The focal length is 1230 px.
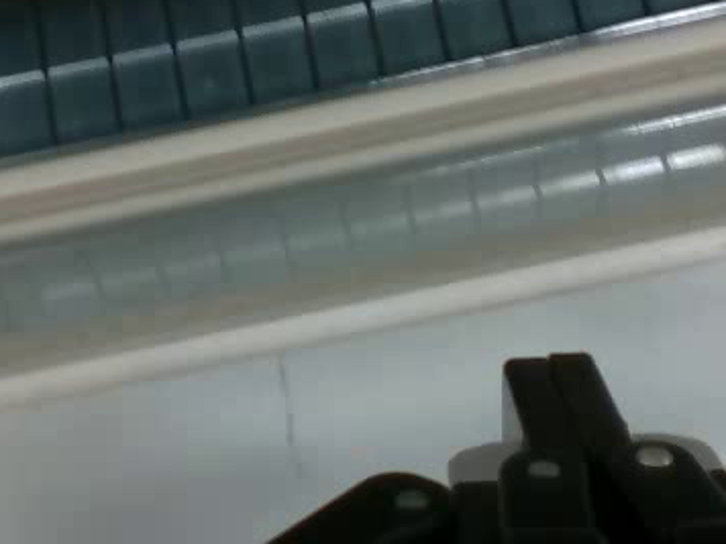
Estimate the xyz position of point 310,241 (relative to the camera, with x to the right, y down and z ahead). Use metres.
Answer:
(-0.018, -0.011, 0.434)

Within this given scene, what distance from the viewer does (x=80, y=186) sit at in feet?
1.47

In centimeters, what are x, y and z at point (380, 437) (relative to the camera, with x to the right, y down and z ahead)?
(0.6, 5.4, 40.1)

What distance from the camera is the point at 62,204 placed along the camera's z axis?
447mm

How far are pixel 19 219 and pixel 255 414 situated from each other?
11.9cm

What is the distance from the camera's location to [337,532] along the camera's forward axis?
132mm

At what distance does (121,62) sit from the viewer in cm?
46.5

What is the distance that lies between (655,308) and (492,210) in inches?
2.57

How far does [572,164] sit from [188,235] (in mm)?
138

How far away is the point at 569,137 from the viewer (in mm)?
439

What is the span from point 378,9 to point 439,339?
0.13 meters

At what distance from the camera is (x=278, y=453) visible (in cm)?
40.2

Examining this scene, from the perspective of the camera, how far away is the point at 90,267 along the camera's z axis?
43.7 cm

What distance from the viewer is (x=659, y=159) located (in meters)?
0.43

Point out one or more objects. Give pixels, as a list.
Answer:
- lowered glass door [313, 263]
